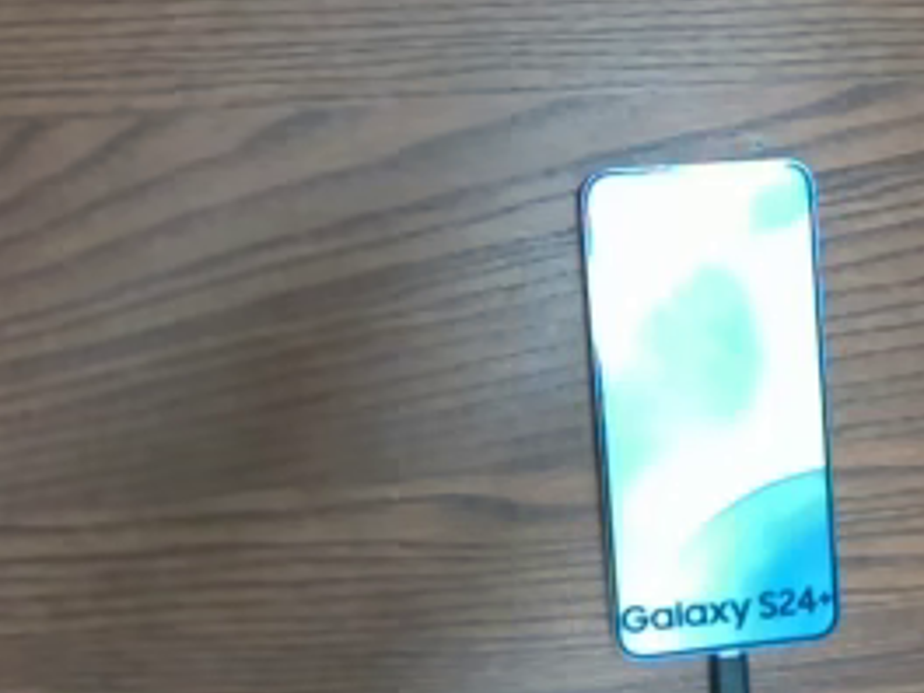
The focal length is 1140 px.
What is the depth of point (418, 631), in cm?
36.7
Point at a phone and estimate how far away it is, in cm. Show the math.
Location: (705, 309)
Opposite edges: (695, 167), (727, 649)
Span in the image = √((727 − 695)² + (649 − 167)²) = 483 px
Actual span ≈ 15.7 cm
Distance = focal length × actual span / span in the image = 1140 × 15.7 / 483 = 37.1 cm
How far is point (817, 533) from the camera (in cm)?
37.5
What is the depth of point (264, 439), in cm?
35.8
